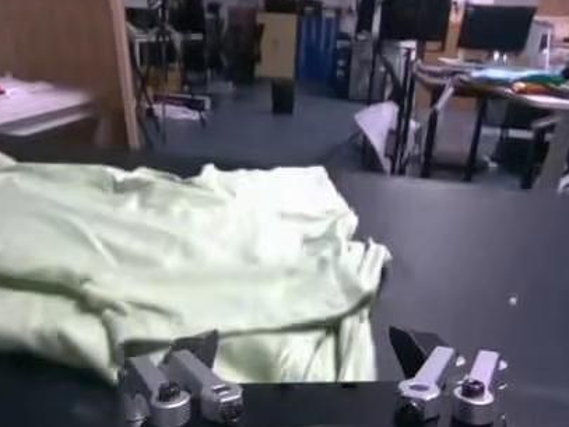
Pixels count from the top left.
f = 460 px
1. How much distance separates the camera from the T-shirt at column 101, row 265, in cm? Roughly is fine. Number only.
36
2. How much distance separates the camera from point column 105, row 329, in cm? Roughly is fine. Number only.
28
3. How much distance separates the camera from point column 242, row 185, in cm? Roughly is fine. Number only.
56
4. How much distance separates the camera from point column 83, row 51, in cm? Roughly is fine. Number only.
153
